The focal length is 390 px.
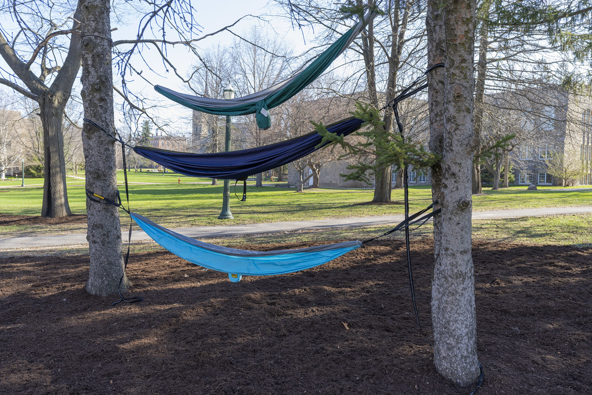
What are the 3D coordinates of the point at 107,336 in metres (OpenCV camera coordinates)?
(-1.57, 1.16, 3.27)

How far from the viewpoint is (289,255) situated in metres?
3.14

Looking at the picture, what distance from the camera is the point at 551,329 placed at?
11.0 feet

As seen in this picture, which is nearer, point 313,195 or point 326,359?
point 326,359

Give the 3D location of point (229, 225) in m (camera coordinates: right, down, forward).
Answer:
(-1.68, 0.71, 9.84)

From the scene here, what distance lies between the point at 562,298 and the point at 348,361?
262 centimetres

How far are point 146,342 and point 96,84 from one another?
2693 mm

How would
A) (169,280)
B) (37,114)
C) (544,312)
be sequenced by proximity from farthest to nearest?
(37,114) > (169,280) > (544,312)

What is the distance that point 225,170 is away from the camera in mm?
3709

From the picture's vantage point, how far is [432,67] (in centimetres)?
279

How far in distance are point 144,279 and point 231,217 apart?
6524 millimetres

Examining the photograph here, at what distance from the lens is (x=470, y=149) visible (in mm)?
2461

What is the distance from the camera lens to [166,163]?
3898 millimetres

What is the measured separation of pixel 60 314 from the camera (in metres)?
3.73

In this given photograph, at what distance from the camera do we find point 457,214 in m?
2.47

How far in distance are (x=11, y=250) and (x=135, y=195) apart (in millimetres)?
16650

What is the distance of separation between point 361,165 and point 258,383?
62.6 inches

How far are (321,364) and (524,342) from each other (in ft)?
5.50

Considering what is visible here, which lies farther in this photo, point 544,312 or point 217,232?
point 217,232

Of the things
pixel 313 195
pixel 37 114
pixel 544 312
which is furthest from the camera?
pixel 313 195

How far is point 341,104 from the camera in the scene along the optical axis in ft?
40.9

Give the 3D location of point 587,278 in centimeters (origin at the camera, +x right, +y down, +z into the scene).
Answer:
(341, 95, 459)
